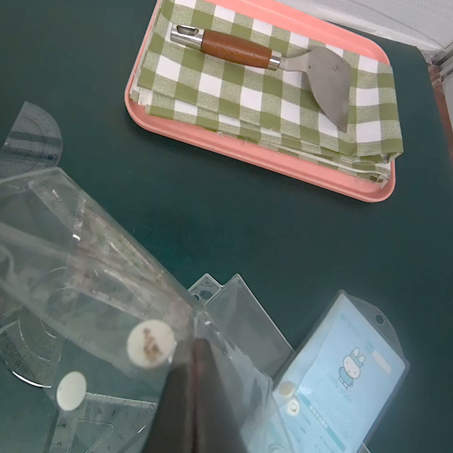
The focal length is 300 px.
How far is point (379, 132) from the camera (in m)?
0.353
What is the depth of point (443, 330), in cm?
31.6
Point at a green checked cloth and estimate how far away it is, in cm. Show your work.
Location: (255, 105)
Edges: (148, 46), (400, 133)
Apparent size = sqrt((400 - 148)**2 + (133 - 46)**2) = 267 px
Physical size ~ 29.9 cm
Distance from the camera = focal length * physical size / apparent size = 300 * 29.9 / 267 = 33.6 cm
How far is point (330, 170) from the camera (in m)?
0.340
